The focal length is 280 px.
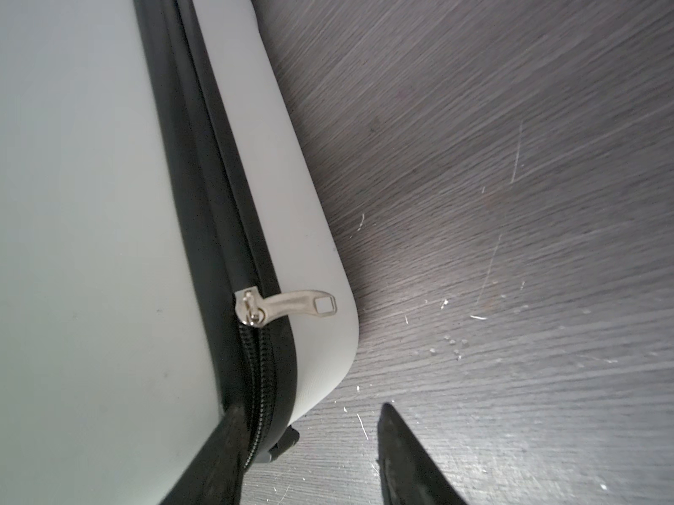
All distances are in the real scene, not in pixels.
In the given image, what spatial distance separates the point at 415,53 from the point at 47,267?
202 millimetres

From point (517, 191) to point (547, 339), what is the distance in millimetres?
69

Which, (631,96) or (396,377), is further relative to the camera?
(396,377)

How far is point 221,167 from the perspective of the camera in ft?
0.38

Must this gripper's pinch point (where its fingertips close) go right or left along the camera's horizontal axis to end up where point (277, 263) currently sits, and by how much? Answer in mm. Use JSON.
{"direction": "left", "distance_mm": 19}

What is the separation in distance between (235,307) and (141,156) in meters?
0.06

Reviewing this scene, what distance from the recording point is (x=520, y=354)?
15.0cm

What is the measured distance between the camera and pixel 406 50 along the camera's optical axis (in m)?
0.18

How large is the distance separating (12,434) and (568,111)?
0.23 meters

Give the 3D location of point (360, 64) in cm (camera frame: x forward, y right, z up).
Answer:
(19.8, 1.5, 12.2)

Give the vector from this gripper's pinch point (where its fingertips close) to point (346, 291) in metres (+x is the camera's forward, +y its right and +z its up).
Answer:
(0.094, 0.014, 0.027)

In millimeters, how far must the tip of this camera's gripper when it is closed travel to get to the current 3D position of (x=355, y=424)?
132

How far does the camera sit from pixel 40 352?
6.9 cm

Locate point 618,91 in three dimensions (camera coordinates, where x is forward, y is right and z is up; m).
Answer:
(0.130, 0.117, 0.063)

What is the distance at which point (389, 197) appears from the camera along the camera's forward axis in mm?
188

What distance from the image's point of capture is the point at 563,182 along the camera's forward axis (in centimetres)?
14.0

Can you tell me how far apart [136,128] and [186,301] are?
0.211 feet

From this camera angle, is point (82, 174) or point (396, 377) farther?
point (396, 377)

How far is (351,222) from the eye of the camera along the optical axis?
0.672 feet

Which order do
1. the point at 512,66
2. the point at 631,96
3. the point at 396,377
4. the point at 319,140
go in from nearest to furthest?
1. the point at 631,96
2. the point at 512,66
3. the point at 396,377
4. the point at 319,140

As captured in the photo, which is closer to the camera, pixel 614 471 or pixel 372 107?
pixel 614 471

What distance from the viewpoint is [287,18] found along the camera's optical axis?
237mm

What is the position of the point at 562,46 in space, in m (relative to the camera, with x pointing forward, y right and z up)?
(0.140, 0.102, 0.089)

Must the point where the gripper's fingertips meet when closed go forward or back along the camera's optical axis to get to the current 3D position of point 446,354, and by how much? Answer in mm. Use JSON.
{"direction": "forward", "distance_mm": 77}

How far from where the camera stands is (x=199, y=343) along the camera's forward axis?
0.10 m

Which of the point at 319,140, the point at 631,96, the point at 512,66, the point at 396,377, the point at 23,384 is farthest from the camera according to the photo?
the point at 319,140
